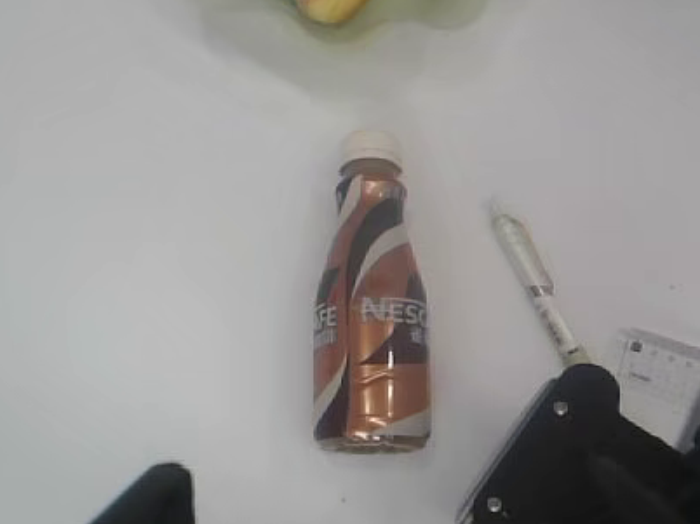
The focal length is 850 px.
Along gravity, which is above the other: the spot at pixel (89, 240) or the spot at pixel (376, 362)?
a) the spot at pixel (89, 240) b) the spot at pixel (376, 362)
b

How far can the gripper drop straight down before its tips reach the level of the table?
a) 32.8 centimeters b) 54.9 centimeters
a

